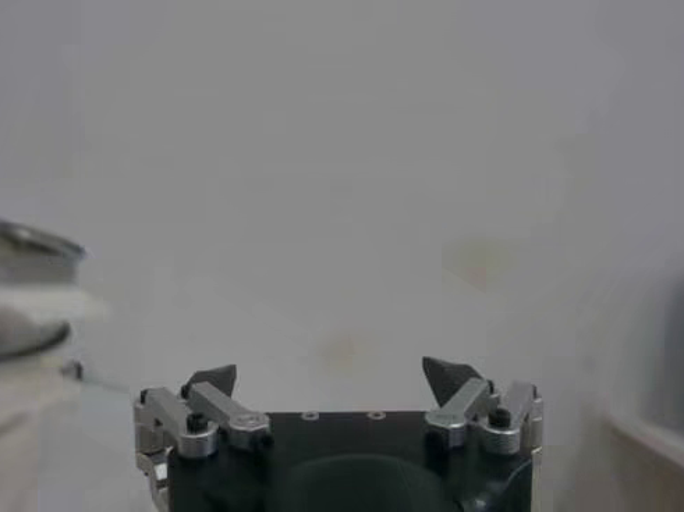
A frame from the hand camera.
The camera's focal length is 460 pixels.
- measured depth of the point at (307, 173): 650 mm
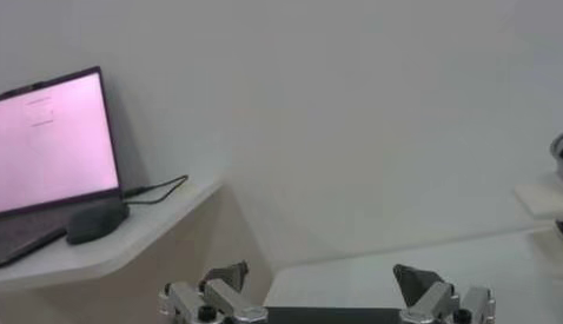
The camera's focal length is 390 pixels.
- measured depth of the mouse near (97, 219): 538 mm
